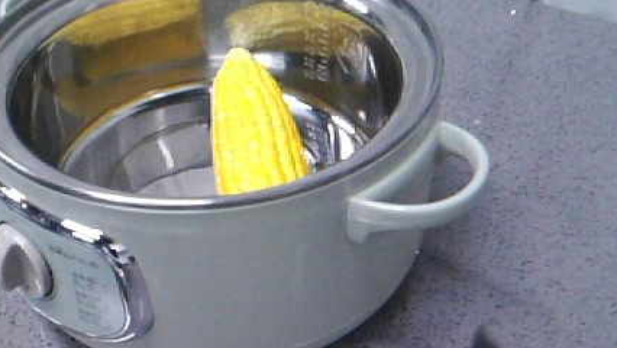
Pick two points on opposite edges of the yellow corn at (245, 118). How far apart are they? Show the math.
Actual span ≈ 4.7 cm
Edges: (210, 125), (291, 111)
Apparent span = √((291 − 210)² + (125 − 111)²) = 82 px
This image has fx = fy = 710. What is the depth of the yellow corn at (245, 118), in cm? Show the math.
Depth = focal length × actual span / apparent span = 710 × 4.7 / 82 = 40.7 cm
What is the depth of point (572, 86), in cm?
55.8
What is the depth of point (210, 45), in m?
0.462
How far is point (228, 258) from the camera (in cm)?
29.6
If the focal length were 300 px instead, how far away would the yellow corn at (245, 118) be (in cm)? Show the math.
Depth = focal length × actual span / apparent span = 300 × 4.7 / 82 = 17.2 cm
